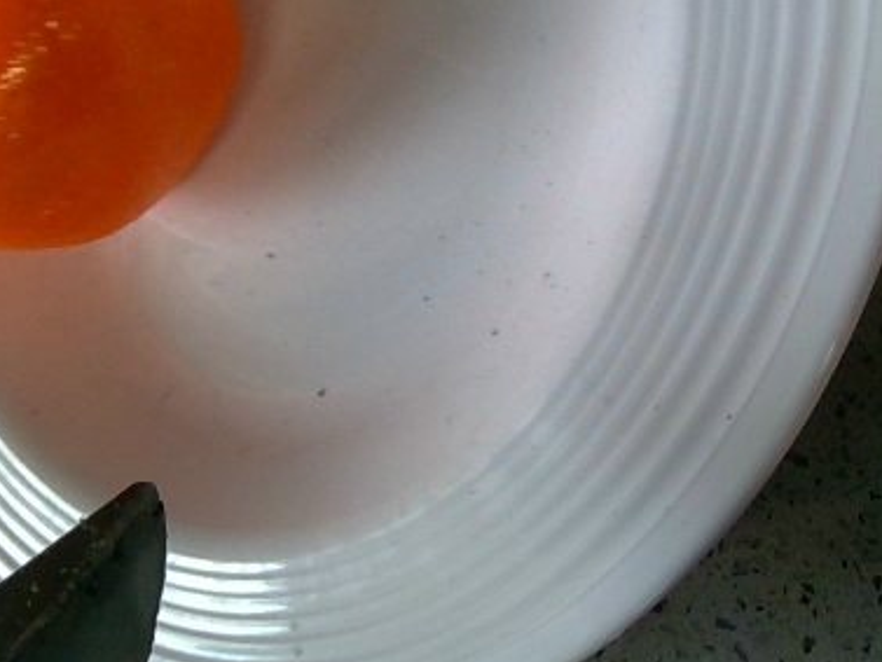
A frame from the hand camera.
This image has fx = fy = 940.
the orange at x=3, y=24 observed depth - 13.1cm
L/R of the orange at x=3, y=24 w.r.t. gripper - left
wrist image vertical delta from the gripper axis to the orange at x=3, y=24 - up 3.9cm
